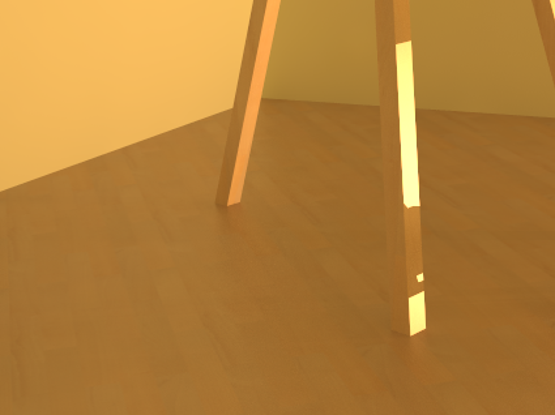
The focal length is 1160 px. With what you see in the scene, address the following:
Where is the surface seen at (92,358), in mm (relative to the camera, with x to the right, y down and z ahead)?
(-362, 293, 2283)

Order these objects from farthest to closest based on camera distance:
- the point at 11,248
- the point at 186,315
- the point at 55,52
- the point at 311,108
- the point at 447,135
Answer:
the point at 311,108 > the point at 447,135 > the point at 55,52 > the point at 11,248 > the point at 186,315

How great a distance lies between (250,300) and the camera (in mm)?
2534

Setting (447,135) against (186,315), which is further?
(447,135)

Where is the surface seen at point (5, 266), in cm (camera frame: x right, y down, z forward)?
(-66, 14, 284)

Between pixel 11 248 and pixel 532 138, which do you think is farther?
pixel 532 138

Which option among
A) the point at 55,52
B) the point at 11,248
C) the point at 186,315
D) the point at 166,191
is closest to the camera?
the point at 186,315

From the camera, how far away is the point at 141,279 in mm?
2698

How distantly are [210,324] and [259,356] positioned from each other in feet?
0.67

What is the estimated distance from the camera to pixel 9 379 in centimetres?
221

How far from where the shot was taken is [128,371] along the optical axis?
222 centimetres

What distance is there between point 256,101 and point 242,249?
0.45 m

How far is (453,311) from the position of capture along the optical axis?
2.41 m

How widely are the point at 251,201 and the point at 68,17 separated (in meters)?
0.94

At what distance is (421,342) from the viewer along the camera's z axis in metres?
2.27

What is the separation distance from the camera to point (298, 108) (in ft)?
14.6

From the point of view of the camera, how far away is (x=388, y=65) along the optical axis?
2.30m

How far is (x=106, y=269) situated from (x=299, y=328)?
2.03ft

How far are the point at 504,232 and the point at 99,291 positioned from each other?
3.29ft

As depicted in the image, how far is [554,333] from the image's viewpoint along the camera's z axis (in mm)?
2280

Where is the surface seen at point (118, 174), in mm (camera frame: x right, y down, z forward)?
(-502, -105, 3644)

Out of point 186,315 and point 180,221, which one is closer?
point 186,315

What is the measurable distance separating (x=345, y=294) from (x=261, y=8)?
83 cm
